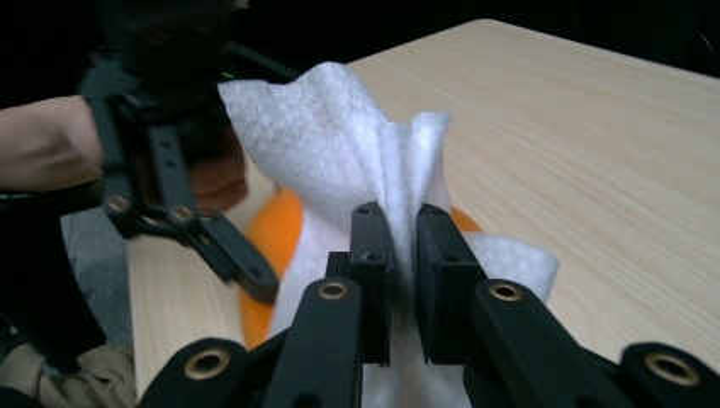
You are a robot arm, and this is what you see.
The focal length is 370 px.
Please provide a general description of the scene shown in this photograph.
A black gripper in the foreground holds a crumpled white cloth or tissue between its jaws, with an orange object partly hidden behind it. On the left, a person's hand is near a second black gripper. A light wood-grain table extends into the background.
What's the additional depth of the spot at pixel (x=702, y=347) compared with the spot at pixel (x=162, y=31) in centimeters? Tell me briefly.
My estimate is 4.9 centimetres.
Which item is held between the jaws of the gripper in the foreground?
A soft, white, tissue-like sheet is held between the jaws of the gripper.
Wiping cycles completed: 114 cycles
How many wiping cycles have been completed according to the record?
114 cycles
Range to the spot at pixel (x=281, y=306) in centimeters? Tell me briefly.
About 11.3 centimetres.
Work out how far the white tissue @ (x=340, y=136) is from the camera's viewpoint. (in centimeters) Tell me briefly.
12.0 centimetres from the camera.
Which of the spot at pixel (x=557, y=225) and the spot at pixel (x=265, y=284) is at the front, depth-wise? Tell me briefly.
The spot at pixel (x=265, y=284), I think.
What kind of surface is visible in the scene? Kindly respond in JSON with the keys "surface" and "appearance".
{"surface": "table", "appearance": "light wood grain"}
